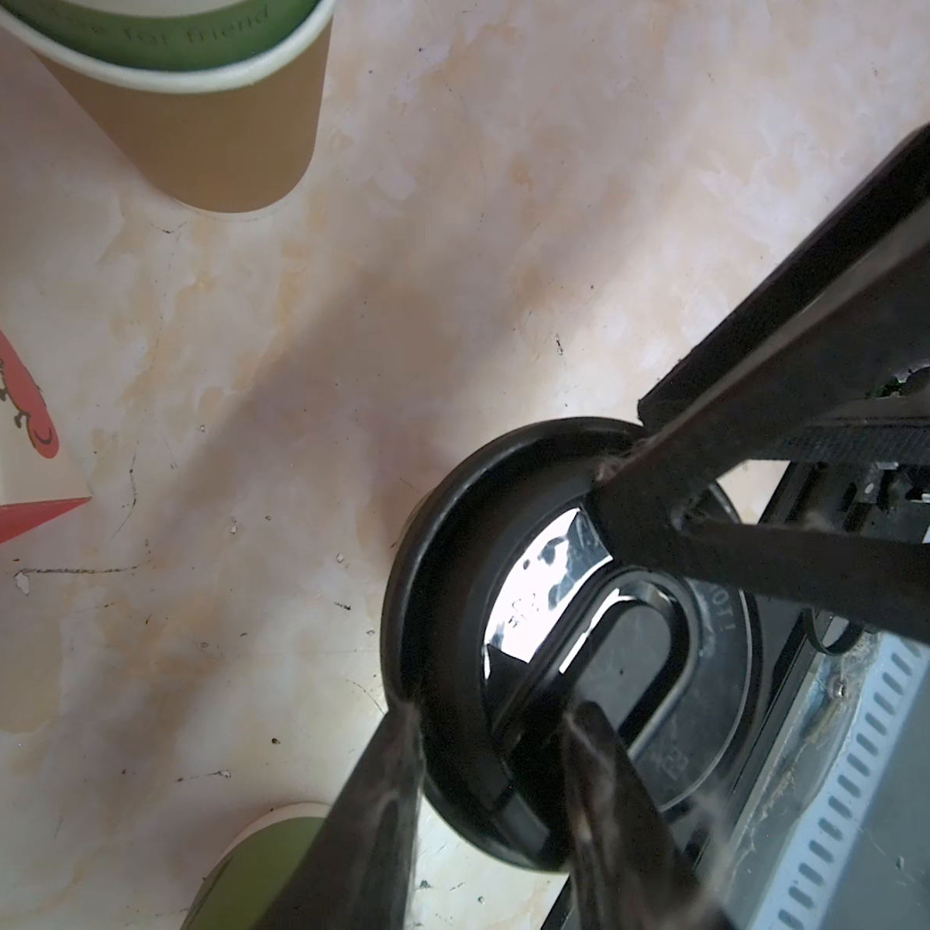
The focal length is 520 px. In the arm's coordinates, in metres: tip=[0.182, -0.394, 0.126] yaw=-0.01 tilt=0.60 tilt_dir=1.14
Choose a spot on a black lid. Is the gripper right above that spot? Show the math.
Black lid: pixel (443, 611)
Spot straight below the gripper: (483, 743)
Error right in the picture: about -0.007 m
Error up in the picture: about 0.022 m
Picture right, in the arm's axes = (cos(yaw), sin(yaw)) = (cos(-0.01), sin(-0.01)) = (1.000, -0.010)
Picture up, in the arm's axes = (-sin(yaw), cos(yaw)) = (0.010, 1.000)
Move = error right * picture right + error up * picture up = -0.007 * (1.000, -0.010) + 0.022 * (0.010, 1.000) = (-0.007, 0.022) m
Target = tip + move = (0.182, -0.394) + (-0.007, 0.022) = (0.175, -0.372) m
Length of the move = sqrt((-0.007)^2 + 0.022^2) = 0.023 m
Lined up (within 0.02 m)? 0.023 >= 0.02, so no
